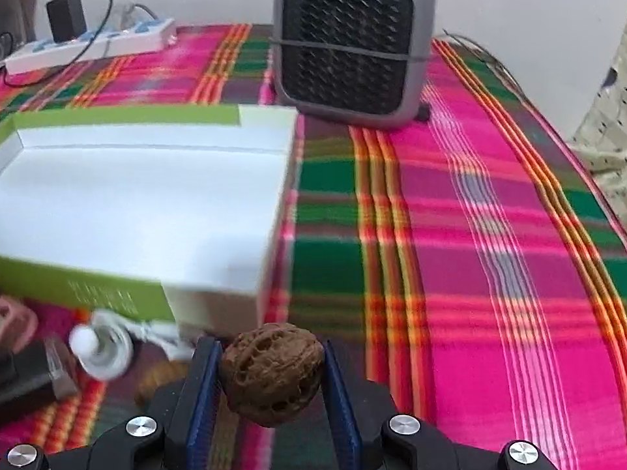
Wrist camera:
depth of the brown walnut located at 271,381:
9.8 cm
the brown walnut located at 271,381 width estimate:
2.9 cm
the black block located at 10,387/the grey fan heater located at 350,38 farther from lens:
The grey fan heater
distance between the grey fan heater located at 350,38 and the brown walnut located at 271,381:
23.5 cm
